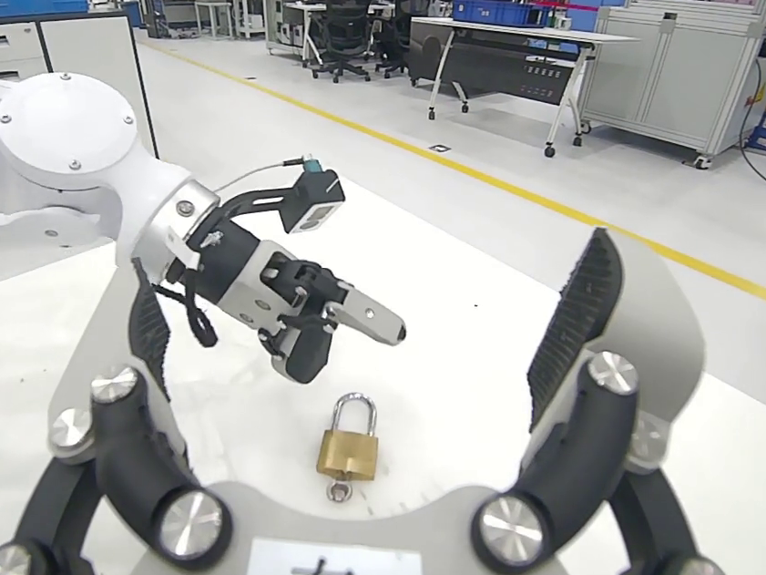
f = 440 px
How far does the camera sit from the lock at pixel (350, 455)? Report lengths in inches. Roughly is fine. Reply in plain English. The distance from the camera to the lock at pixel (350, 455) is 13 inches.
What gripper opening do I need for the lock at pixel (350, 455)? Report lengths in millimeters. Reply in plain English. The physical width of the lock at pixel (350, 455) comes out to 44 millimeters.
